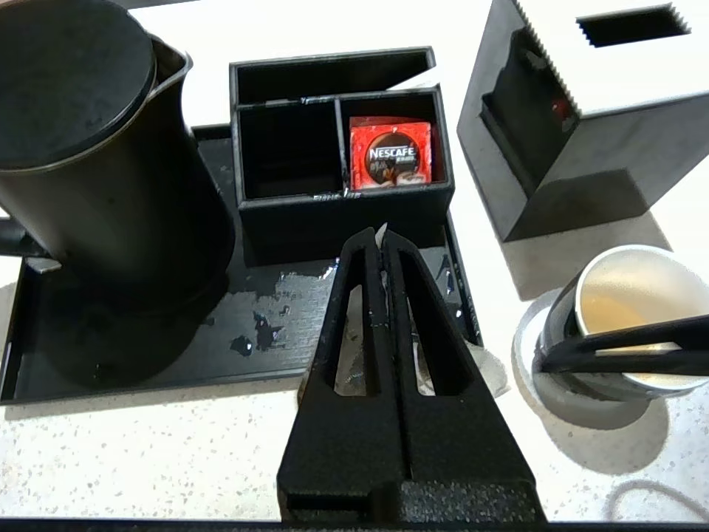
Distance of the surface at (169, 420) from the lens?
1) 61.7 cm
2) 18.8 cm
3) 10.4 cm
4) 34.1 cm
4) 34.1 cm
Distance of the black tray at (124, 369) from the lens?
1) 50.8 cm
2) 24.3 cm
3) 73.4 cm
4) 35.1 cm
4) 35.1 cm
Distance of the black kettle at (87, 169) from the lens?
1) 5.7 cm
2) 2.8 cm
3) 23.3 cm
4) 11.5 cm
3) 23.3 cm
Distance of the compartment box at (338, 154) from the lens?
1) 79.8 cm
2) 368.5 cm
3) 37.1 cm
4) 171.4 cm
3) 37.1 cm
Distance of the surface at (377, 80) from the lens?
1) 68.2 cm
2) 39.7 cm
2) 39.7 cm
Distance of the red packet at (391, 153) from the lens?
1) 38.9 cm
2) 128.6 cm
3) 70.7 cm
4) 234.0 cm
1) 38.9 cm
